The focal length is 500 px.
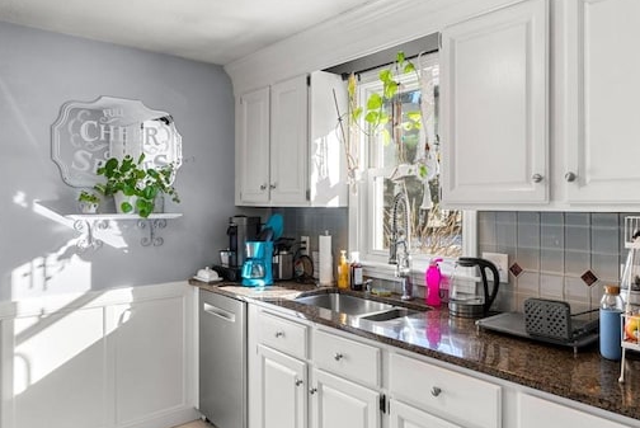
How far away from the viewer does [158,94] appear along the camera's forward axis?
309 cm

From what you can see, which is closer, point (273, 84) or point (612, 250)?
point (612, 250)

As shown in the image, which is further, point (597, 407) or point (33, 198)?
point (33, 198)

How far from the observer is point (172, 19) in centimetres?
254

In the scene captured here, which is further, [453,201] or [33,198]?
[33,198]

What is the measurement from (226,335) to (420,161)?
56.9 inches

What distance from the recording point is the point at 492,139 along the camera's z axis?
1857 mm

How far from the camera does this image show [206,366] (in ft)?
10.1

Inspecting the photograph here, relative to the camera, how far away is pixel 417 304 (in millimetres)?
2369

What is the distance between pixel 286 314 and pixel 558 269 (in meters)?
1.21

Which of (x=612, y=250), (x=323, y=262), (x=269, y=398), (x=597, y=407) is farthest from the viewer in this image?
(x=323, y=262)

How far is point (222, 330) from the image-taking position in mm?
2886

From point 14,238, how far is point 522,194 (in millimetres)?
2448

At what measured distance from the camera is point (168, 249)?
3.14 metres

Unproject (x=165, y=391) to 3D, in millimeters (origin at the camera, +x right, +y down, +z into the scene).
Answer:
(-942, 1086, 3120)

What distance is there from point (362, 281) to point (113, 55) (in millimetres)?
1940

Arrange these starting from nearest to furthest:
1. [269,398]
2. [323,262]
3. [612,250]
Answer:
[612,250], [269,398], [323,262]

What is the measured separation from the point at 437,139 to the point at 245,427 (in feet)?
6.02

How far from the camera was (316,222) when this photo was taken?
10.6ft

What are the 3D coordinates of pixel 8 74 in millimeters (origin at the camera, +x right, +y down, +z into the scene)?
(-1590, -715, 2594)

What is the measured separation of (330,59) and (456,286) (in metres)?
1.33

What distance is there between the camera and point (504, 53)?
1.81 metres

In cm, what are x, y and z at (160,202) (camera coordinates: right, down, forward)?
(-96, -7, 306)
